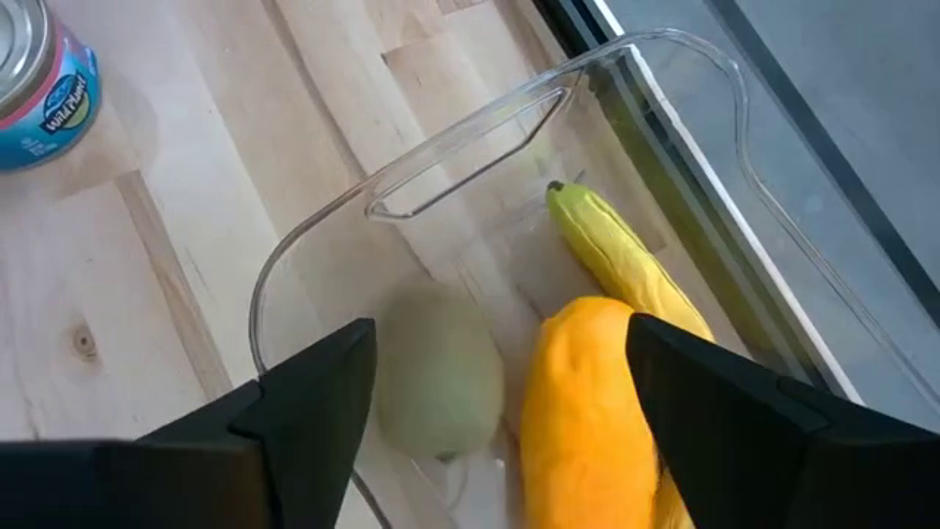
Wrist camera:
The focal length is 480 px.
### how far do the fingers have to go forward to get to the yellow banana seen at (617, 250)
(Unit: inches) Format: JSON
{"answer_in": 4.0}

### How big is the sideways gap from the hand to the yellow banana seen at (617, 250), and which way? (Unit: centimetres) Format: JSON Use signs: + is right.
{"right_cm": 5.5}

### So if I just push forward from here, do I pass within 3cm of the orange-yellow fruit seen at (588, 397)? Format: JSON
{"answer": false}

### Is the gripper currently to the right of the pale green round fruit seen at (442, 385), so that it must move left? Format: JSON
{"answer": true}

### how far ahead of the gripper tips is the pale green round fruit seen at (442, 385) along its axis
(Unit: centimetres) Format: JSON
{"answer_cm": 9.0}

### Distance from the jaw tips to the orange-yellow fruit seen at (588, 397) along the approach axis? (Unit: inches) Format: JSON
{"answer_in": 2.1}

